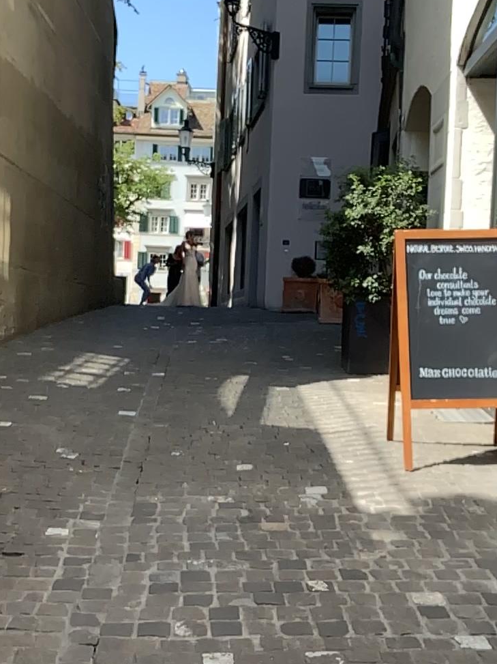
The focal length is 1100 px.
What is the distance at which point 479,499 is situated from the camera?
4.74 meters

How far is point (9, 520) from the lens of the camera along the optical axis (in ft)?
14.1

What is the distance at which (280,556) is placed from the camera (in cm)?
401

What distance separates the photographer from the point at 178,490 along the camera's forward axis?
489 centimetres

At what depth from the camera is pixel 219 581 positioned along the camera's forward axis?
3.74 meters

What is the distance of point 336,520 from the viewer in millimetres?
4462
